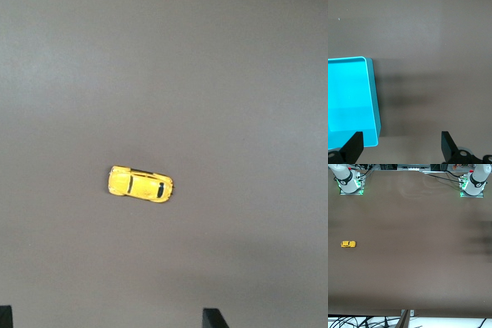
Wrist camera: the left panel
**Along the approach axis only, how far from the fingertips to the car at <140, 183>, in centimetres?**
approx. 35.3 cm

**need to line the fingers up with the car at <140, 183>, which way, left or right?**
right

